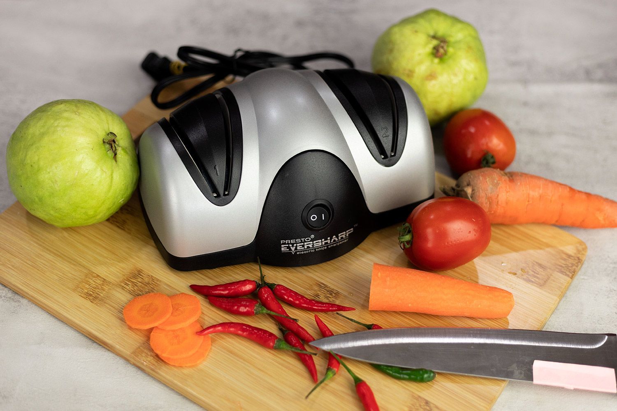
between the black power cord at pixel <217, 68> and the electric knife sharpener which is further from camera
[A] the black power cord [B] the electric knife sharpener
[A] the black power cord
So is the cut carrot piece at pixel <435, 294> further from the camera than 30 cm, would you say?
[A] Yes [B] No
[A] Yes
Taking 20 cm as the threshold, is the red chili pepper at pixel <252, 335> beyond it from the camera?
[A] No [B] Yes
[B] Yes
